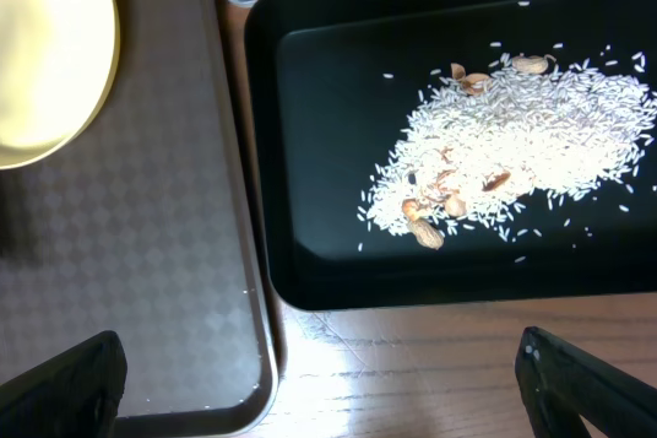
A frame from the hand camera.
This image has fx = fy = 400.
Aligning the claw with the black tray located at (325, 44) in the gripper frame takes 7 millimeters to the right and 67 millimeters up.
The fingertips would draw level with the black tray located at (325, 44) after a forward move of 211 millimeters.
